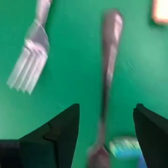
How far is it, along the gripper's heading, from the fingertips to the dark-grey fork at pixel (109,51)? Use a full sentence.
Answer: The forward offset of the dark-grey fork at pixel (109,51) from the gripper's fingertips along the tool axis is 5.1 centimetres.
